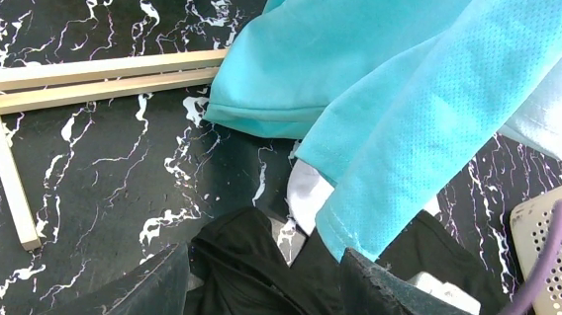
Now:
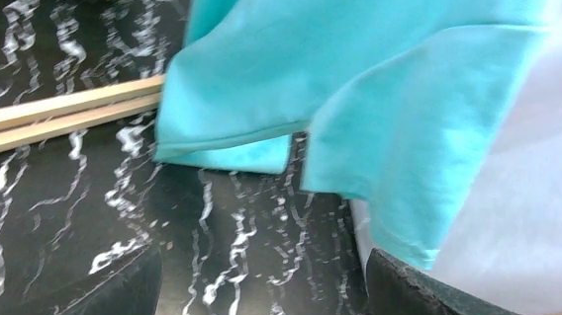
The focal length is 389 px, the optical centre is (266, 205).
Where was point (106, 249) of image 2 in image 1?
[157, 214]
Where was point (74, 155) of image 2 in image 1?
[139, 117]
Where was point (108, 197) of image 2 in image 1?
[166, 163]
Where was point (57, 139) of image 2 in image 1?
[124, 99]
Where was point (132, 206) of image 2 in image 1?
[188, 175]
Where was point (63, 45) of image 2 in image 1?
[144, 5]
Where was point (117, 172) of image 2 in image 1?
[178, 139]
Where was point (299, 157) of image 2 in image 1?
hidden
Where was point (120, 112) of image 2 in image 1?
[187, 80]
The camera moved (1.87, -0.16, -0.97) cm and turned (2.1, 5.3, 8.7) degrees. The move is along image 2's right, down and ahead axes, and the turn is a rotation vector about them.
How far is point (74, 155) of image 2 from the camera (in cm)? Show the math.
In image 1: (139, 117)
Lens distortion: small
With the camera's turn undone = (139, 117) rotated by (-2.1, -5.3, -8.7) degrees = (88, 152)
Parallax in x = 88 − 74 = 14 px
Pixels from centre = 88 − 266 = -178 px
Depth = (focal length × move right − pixels from centre × move ahead) / parallax = (389 × 1.87 − (-178) × (-0.97)) / 14 = (727.43 − 172.66) / 14 = 554.77 / 14 = 39.6 cm
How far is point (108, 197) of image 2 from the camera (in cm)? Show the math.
In image 1: (166, 163)
Lens distortion: small
With the camera's turn undone = (166, 163) rotated by (-2.1, -5.3, -8.7) degrees = (123, 195)
Parallax in x = 123 − 108 = 15 px
Pixels from centre = 123 − 266 = -143 px
Depth = (focal length × move right − pixels from centre × move ahead) / parallax = (389 × 1.87 − (-143) × (-0.97)) / 15 = (727.43 − 138.71) / 15 = 588.72 / 15 = 39.2 cm
